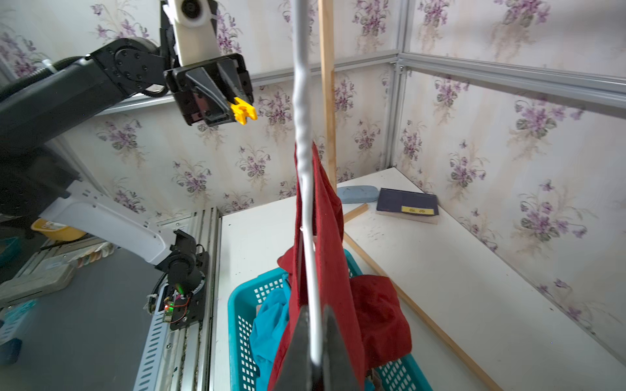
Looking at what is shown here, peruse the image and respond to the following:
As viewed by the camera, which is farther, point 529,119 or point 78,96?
point 529,119

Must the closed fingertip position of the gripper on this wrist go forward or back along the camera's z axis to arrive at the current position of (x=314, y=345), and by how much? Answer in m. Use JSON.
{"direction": "back", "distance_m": 0.027}

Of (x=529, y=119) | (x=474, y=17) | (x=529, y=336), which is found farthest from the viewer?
(x=474, y=17)

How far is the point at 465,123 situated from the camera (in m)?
0.60

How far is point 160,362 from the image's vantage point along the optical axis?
0.45 meters

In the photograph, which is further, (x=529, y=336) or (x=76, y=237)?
(x=76, y=237)

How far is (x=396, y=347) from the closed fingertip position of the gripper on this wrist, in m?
0.31

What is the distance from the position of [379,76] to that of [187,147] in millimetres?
683

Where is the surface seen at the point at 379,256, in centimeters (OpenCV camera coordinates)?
(17.3, 15.8, 59.7)

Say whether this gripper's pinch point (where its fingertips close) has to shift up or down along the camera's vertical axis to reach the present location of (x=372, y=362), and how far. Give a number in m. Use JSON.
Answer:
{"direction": "down", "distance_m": 0.184}

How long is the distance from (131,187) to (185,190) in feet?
0.49

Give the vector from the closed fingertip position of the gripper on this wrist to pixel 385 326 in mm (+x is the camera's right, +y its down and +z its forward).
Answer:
(109, 143, 249)

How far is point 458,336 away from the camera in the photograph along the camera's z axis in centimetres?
44.0

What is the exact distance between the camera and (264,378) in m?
0.34

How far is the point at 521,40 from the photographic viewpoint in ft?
1.47

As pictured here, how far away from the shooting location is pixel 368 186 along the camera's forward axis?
78.4 cm

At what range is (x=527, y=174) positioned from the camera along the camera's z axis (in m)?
0.49

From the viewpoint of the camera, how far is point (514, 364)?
0.40m

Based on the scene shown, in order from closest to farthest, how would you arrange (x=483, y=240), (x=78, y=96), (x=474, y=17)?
1. (x=78, y=96)
2. (x=474, y=17)
3. (x=483, y=240)

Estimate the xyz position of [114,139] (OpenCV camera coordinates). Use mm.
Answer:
(-577, -147, 628)

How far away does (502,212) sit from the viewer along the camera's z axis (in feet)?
1.84

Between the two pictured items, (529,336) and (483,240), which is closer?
(529,336)

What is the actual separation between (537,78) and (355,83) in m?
0.47

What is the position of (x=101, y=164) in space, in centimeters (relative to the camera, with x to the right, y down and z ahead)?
(-63.7, -8.3, 65.1)

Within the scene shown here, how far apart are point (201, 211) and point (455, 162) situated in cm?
87.1

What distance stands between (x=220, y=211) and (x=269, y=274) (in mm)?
486

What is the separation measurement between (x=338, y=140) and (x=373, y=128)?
0.15 metres
